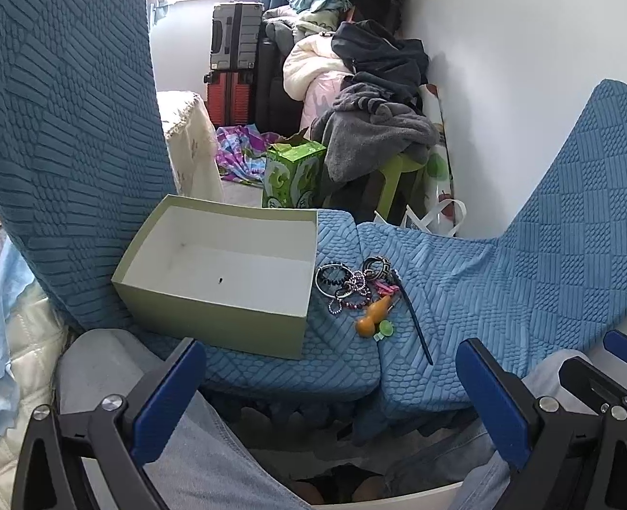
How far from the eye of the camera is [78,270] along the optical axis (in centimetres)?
24.8

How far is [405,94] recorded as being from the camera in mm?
827

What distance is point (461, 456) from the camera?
0.332m

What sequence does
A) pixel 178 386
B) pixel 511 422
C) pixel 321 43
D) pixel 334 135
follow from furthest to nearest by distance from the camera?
1. pixel 321 43
2. pixel 334 135
3. pixel 178 386
4. pixel 511 422

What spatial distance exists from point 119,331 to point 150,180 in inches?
9.98

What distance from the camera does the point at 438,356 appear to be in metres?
0.395

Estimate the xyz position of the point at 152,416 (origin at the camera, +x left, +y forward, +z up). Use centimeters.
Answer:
(4.7, 6.7, -4.6)

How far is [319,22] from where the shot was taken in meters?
1.102

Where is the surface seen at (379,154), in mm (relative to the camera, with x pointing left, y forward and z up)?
(-180, 774, 278)

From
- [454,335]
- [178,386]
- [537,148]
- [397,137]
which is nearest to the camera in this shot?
[178,386]

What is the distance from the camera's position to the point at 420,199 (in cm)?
98.2

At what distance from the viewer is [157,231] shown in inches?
16.34

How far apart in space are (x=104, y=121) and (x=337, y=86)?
891 mm

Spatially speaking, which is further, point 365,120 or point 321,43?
point 321,43

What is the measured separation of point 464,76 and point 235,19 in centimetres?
113.4

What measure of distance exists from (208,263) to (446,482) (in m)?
0.517

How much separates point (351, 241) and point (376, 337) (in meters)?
0.192

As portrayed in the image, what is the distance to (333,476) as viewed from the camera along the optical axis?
50.4cm

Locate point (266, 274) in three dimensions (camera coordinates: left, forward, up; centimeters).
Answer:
(7.5, 46.4, -3.1)

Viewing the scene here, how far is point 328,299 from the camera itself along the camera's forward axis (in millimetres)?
446

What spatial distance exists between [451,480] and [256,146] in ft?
5.029

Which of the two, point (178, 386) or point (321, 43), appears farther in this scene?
point (321, 43)

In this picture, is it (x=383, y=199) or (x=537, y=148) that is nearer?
(x=537, y=148)
